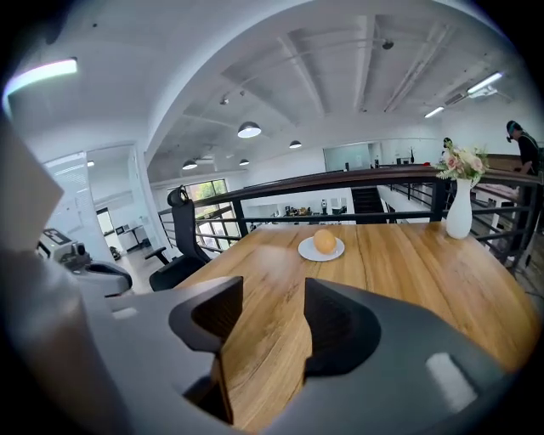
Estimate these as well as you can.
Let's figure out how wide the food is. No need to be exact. 8 cm
